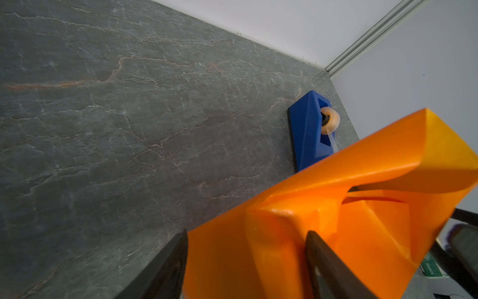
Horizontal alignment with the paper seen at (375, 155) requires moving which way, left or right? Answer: Right.
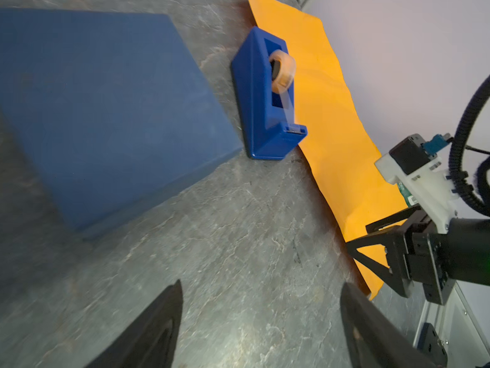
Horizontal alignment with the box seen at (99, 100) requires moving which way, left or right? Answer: Left.
